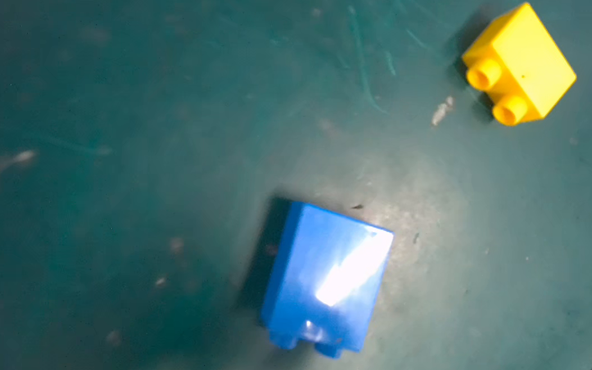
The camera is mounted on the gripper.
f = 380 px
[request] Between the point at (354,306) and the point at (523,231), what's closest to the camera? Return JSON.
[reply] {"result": "point at (354,306)"}
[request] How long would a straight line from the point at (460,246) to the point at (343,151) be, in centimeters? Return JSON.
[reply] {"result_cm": 5.8}
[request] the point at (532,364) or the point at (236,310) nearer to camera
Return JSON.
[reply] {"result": "point at (236,310)"}
